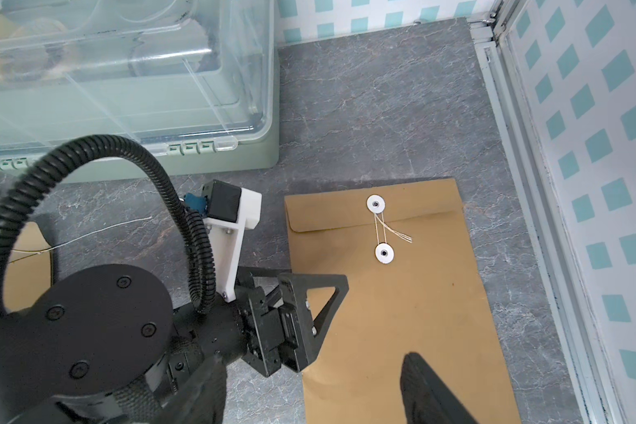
the paper at pixel (x=415, y=305) depth along approach from the jaw tips - 8.5 inches
L/R of the paper at pixel (x=415, y=305) w.r.t. gripper - right
